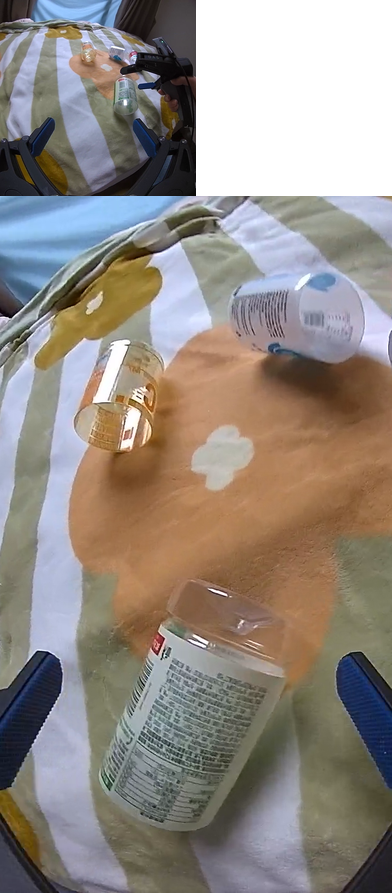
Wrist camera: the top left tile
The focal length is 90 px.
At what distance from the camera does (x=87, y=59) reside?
33.7cm

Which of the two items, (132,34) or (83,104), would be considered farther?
(132,34)

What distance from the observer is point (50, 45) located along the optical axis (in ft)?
1.139

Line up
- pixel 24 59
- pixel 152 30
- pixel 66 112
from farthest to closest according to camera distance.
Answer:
pixel 152 30 > pixel 24 59 > pixel 66 112

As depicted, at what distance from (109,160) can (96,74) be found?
257 mm

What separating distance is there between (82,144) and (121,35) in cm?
78.2

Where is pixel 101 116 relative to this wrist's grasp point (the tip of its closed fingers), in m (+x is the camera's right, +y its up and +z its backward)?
(0.013, -0.016, -0.085)

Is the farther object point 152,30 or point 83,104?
point 152,30

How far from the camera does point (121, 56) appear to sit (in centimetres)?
36.6

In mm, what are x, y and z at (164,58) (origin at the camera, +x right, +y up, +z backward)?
(129, 73, -132)

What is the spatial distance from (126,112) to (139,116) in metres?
0.058

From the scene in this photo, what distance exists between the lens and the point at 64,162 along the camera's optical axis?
0.435 feet

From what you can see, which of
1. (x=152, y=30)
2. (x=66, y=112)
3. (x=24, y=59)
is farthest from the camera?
(x=152, y=30)

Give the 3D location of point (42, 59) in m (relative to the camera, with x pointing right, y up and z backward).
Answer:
(-0.208, 0.142, -0.283)

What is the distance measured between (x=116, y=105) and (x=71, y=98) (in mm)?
108

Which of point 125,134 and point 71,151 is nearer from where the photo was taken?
point 71,151

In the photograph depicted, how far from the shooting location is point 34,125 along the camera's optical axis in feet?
0.496

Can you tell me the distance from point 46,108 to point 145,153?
0.886ft

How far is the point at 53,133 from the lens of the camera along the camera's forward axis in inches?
6.22

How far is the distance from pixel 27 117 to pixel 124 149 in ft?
0.751

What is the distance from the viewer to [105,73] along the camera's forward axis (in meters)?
0.327

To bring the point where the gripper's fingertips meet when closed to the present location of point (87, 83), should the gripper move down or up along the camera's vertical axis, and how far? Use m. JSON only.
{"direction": "up", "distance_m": 0.067}

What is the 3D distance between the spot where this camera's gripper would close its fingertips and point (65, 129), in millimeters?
81

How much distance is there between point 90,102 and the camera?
23.3cm

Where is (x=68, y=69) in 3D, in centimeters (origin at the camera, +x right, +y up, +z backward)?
(-9.6, 9.3, -28.7)

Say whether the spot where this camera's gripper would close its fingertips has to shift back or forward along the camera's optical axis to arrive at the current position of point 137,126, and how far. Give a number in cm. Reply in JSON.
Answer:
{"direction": "back", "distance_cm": 3.0}

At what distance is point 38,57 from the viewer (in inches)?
11.21
